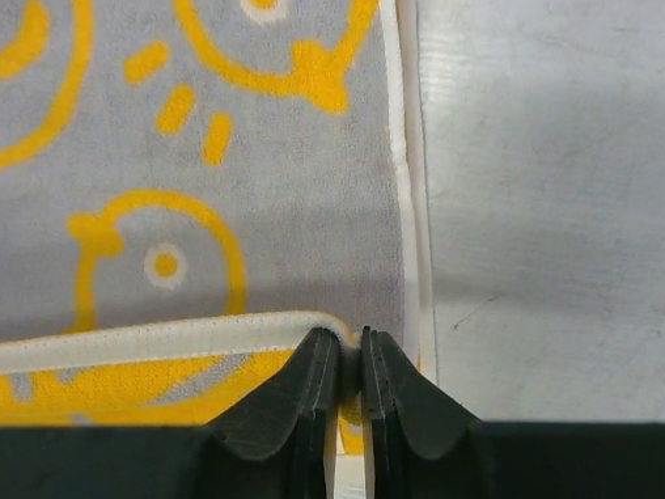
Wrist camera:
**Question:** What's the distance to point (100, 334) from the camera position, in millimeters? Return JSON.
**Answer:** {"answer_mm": 166}

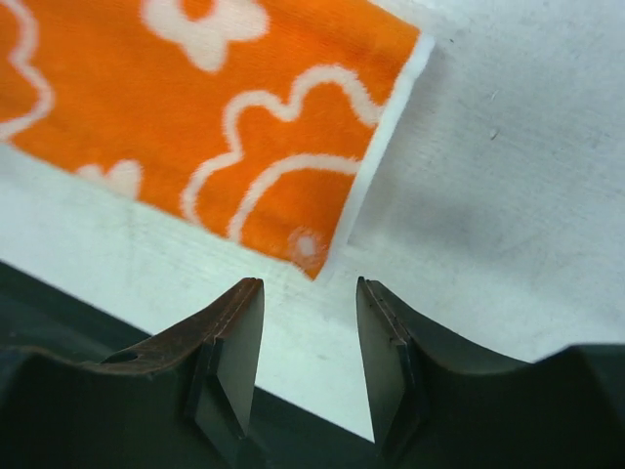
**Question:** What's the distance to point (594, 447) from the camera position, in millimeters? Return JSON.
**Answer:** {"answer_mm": 29}

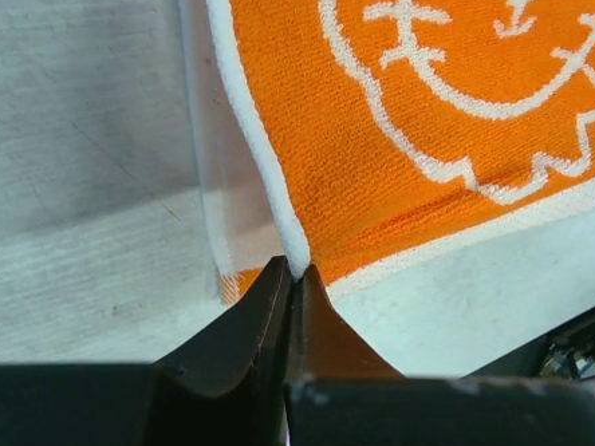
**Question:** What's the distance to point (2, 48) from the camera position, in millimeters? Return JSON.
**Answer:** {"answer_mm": 119}

